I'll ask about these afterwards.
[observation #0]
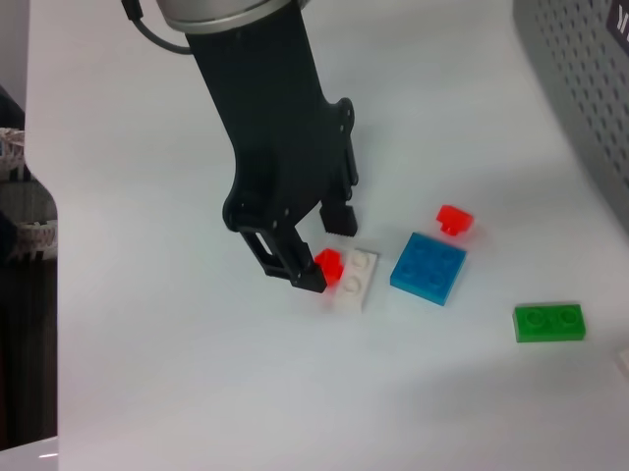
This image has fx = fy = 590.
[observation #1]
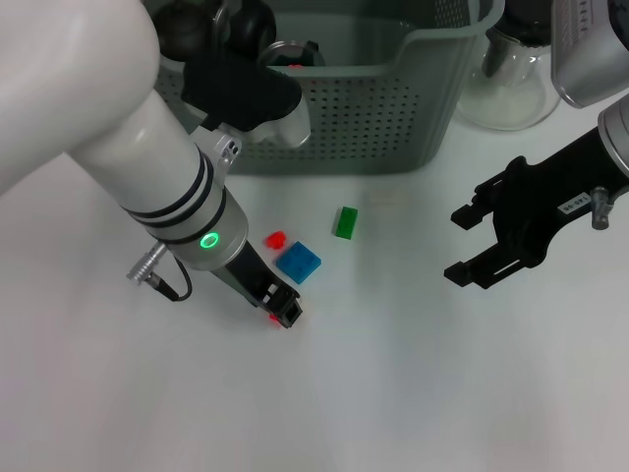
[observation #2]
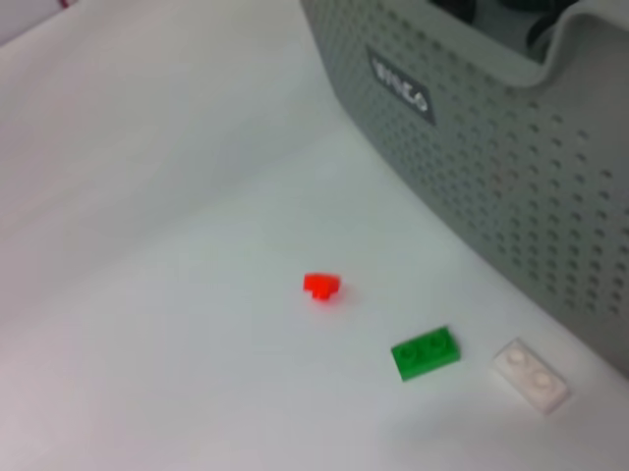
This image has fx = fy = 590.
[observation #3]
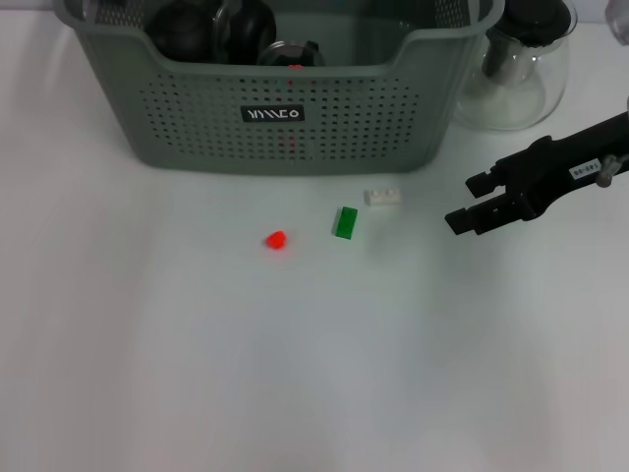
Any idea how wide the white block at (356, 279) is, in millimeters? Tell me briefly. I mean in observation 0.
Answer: The physical width of the white block at (356, 279) comes out to 15 mm.
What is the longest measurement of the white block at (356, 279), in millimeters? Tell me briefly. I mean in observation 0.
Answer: End to end, the white block at (356, 279) spans about 33 mm.
